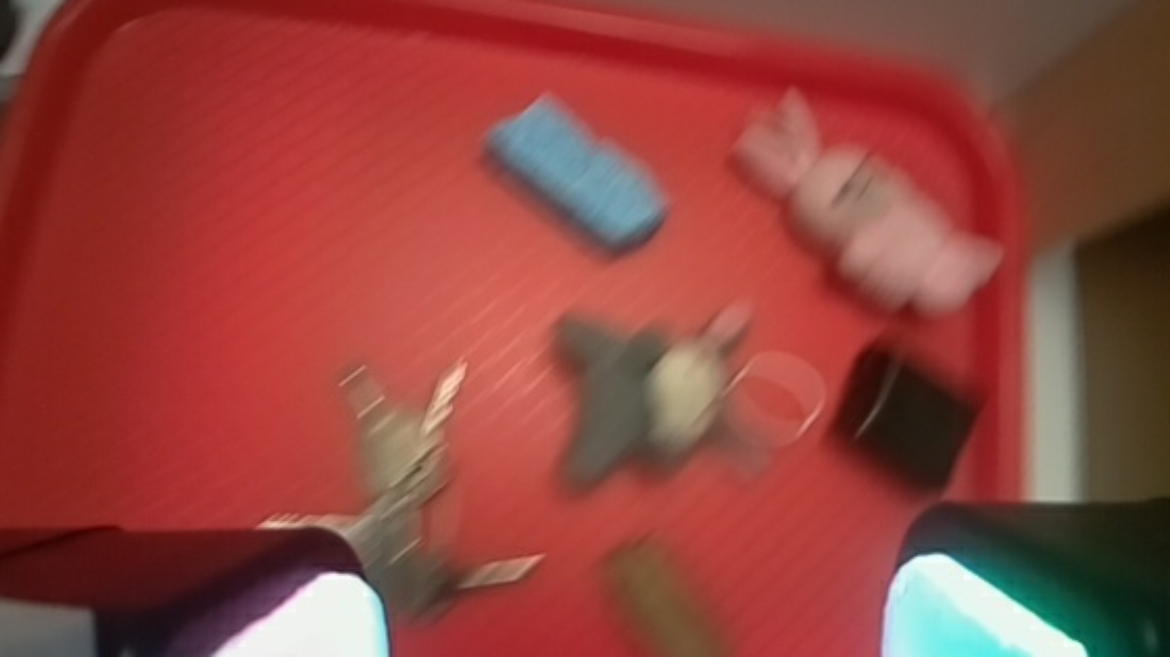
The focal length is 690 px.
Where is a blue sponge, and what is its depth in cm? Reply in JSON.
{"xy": [543, 144], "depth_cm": 26.5}
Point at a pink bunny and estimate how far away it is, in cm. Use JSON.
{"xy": [858, 207], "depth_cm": 26.4}
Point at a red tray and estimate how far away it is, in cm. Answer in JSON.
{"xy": [245, 203], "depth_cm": 26.5}
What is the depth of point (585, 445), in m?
0.236
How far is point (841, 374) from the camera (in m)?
0.282
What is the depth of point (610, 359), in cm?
23.8
